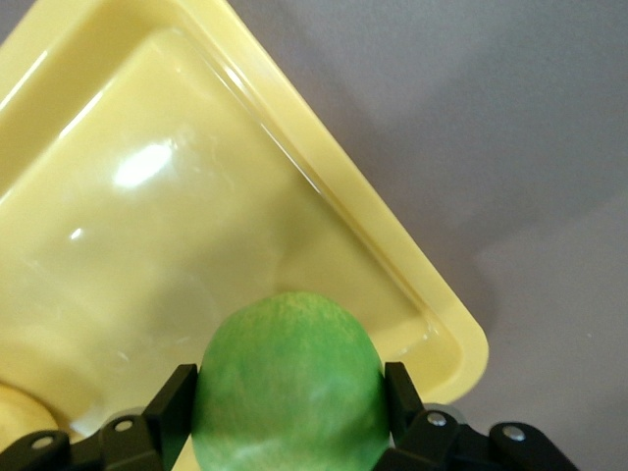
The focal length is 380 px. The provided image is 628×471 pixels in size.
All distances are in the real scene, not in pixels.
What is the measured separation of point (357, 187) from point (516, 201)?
0.319 feet

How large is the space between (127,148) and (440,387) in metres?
0.209

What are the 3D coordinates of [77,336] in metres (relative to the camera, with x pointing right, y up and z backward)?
(-0.147, -0.061, -0.231)

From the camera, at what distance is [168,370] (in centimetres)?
24.2

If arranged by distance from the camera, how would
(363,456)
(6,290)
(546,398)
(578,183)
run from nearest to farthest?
(363,456) → (578,183) → (6,290) → (546,398)

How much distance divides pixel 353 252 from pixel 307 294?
0.052 m

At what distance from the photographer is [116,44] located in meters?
0.152

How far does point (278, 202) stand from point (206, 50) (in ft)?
0.246

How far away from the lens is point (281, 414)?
4.75 inches

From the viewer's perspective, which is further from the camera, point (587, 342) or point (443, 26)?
point (587, 342)

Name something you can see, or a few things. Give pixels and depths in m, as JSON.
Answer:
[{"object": "apple", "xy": [289, 383], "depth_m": 0.125}]

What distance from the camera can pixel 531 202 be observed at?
0.200 metres

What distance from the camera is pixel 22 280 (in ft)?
0.702

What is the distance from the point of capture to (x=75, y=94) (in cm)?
16.3

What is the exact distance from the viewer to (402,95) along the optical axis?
177 millimetres

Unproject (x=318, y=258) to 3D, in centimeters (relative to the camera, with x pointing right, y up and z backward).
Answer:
(0.1, -1.2, -20.6)

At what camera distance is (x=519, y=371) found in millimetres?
251

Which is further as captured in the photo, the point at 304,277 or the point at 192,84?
the point at 304,277
